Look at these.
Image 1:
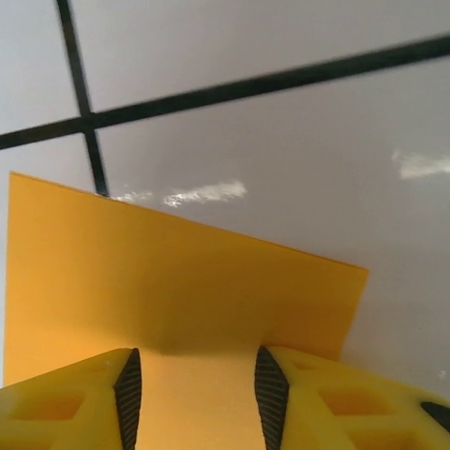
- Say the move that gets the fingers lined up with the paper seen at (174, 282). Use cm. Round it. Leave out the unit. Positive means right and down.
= (-1, -2)
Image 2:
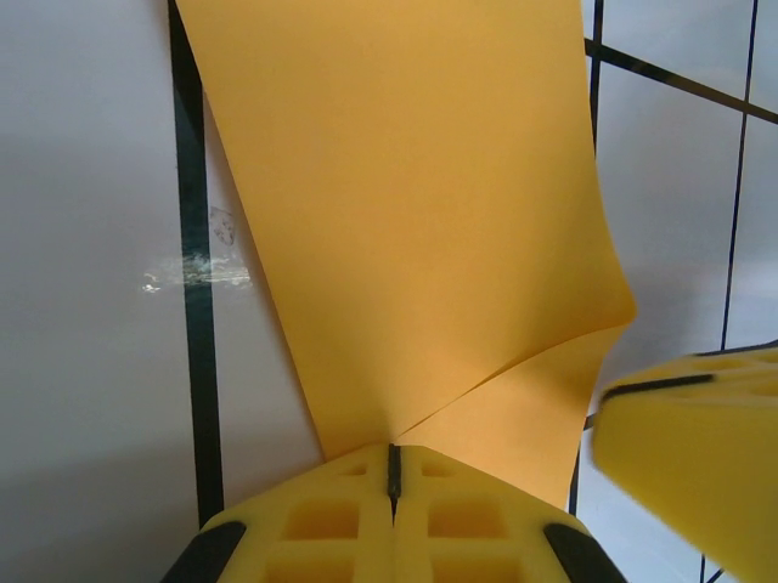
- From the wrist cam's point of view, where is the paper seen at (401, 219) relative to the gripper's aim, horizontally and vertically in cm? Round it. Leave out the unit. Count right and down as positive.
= (0, -4)
